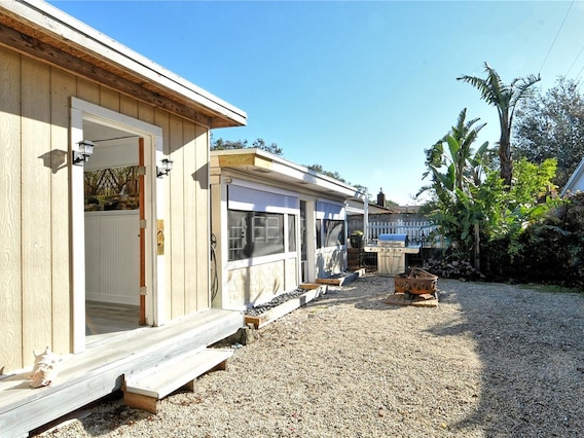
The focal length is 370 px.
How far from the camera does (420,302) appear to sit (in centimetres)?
695

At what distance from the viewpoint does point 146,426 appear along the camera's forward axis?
275cm

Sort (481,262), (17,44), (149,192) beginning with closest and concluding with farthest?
(17,44), (149,192), (481,262)

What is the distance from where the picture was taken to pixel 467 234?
9.97 meters

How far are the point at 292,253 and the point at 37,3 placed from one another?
21.3 feet

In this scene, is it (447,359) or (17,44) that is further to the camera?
(447,359)

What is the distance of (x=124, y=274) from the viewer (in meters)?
5.61

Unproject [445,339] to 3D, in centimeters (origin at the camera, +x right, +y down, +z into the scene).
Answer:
(201, 159, 496)

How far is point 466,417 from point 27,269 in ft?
11.5

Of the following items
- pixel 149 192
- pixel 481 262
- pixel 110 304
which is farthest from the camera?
pixel 481 262

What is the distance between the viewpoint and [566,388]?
3411 mm

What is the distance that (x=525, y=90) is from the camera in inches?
427

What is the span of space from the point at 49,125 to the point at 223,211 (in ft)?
10.1

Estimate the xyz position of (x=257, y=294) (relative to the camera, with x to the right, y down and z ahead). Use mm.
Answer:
(-639, 1394, 6893)

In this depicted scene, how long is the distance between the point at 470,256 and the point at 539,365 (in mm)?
6780

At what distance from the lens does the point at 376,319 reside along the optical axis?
608 centimetres

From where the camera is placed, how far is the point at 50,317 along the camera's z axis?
2.94m

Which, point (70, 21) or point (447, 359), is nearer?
point (70, 21)

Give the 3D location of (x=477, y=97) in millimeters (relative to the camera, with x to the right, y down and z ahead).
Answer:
(5588, -3672, 11427)

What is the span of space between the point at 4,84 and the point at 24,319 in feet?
5.62

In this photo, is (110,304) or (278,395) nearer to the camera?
(278,395)

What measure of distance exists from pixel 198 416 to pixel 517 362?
3370 millimetres

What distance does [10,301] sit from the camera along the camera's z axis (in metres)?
2.65
